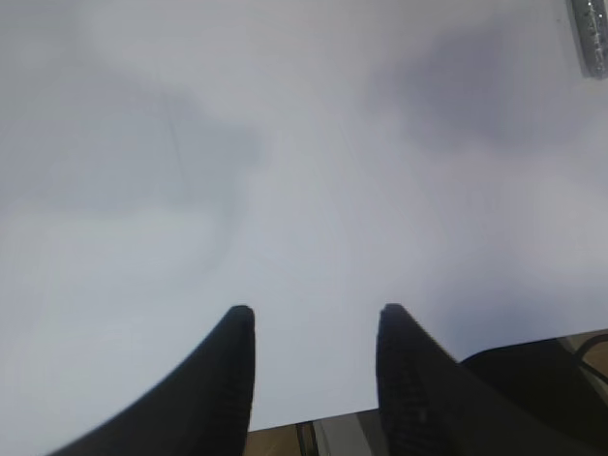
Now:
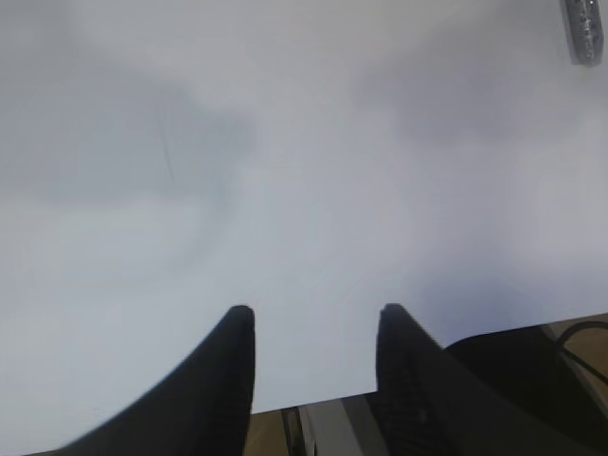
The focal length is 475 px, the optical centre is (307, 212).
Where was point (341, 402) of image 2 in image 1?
[356, 417]
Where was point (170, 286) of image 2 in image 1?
[186, 300]
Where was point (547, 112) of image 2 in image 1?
[559, 124]
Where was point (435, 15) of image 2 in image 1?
[444, 31]
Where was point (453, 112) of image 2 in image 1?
[464, 125]
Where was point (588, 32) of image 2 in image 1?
[598, 45]
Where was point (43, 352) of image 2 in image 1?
[60, 367]
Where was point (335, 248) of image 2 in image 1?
[348, 261]
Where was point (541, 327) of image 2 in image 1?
[558, 340]
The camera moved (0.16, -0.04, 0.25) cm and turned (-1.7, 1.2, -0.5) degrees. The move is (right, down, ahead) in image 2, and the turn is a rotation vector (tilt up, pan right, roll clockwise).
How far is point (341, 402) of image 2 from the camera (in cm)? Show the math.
Match in image 1: (356, 417)
Lens distortion: small
With the camera's turn undone = (356, 417) rotated by (1.7, -1.2, 0.5) degrees = (344, 400)
Parallax in x = 344 - 341 = 3 px, too small to triangulate
Depth by eye ~ 32.9 cm
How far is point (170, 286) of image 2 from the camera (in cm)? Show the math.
Match in image 1: (186, 300)
Lens distortion: small
With the camera's turn undone = (186, 300) rotated by (1.7, -1.2, 0.5) degrees = (175, 285)
Parallax in x = 175 - 170 = 5 px, too small to triangulate
Depth by eye ~ 26.5 cm
